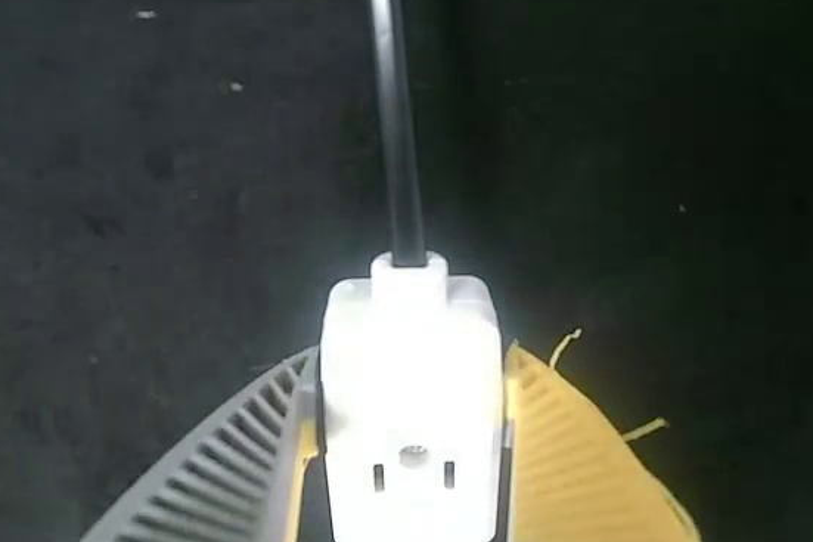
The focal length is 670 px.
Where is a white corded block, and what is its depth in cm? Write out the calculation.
Location: (409, 349)
Edges: (325, 406), (502, 398)
Size in pixels = sqrt((502 - 325)^2 + (406 - 398)^2) = 177 px
Real size: about 3.0 cm
Distance from the camera = focal length * real size / size in pixels = 670 * 3.0 / 177 = 11.4 cm
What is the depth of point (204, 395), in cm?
15.3
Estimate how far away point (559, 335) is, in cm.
14.8
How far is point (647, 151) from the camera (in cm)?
12.8
